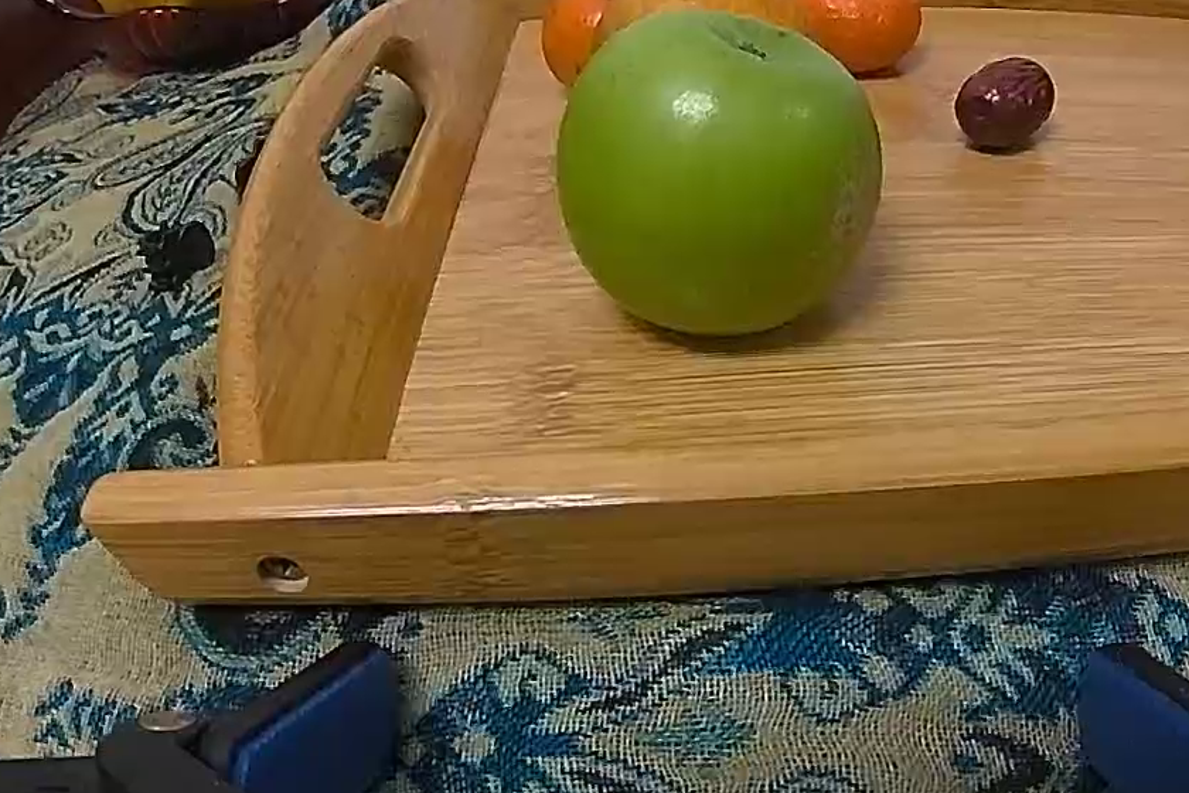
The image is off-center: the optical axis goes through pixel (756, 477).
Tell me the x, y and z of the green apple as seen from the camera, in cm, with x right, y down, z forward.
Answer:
(-0.4, -4.1, 17.2)
